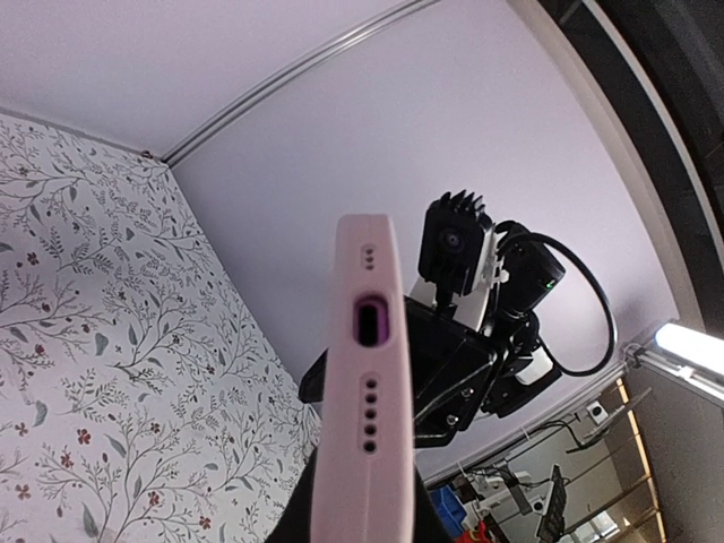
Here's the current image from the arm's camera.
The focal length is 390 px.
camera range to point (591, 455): 3393 mm
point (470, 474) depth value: 845 mm
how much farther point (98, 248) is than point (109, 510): 197 mm
